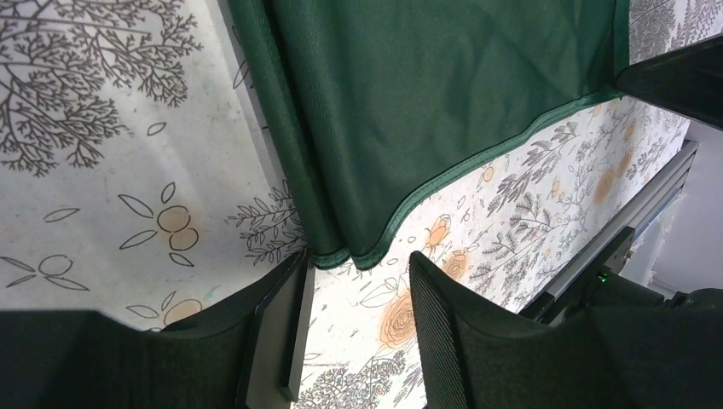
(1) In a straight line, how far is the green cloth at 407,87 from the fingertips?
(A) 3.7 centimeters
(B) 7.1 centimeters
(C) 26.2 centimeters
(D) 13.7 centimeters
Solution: (B) 7.1 centimeters
